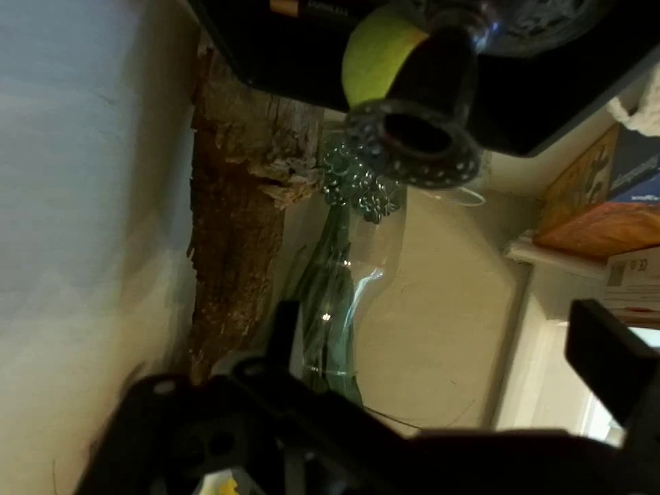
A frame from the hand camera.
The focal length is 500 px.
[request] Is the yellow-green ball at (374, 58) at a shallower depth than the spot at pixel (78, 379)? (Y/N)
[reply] Y
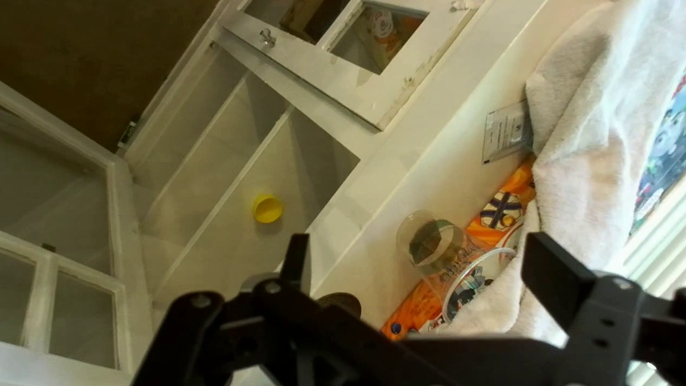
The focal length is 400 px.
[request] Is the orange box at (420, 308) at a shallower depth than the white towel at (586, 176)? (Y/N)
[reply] N
